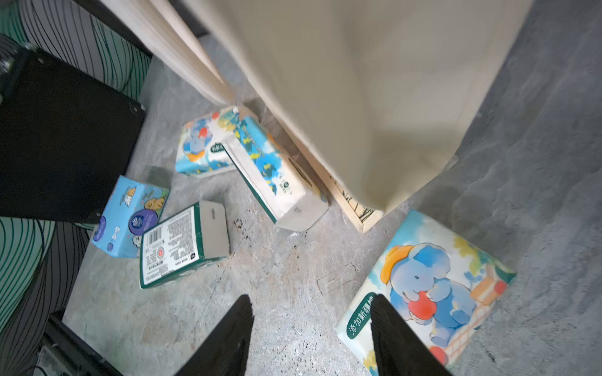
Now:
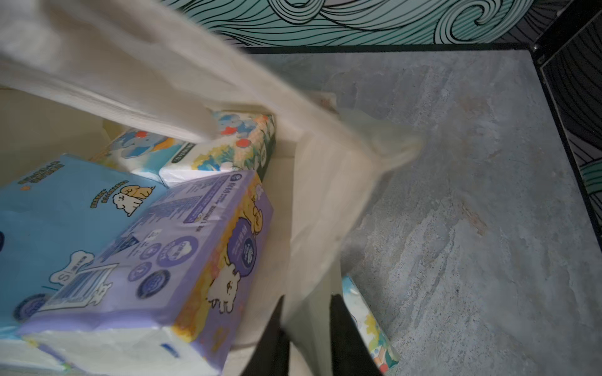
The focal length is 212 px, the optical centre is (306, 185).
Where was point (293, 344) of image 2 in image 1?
moved
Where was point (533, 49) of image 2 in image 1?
out of view
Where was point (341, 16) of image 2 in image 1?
out of view
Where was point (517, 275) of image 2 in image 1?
out of view
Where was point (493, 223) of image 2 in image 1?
out of view
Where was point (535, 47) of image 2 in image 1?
out of view
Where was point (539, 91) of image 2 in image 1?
out of view
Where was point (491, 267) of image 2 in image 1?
out of view
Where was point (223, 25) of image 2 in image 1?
out of view
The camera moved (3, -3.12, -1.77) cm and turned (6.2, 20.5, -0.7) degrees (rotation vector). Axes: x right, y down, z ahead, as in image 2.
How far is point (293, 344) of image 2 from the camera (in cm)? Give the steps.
Same point in image 1: it moved, so can't triangulate
Depth by eye ≈ 7.1 cm
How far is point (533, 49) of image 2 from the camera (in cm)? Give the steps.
Same point in image 1: out of view, so can't triangulate
Depth by eye ≈ 40.2 cm
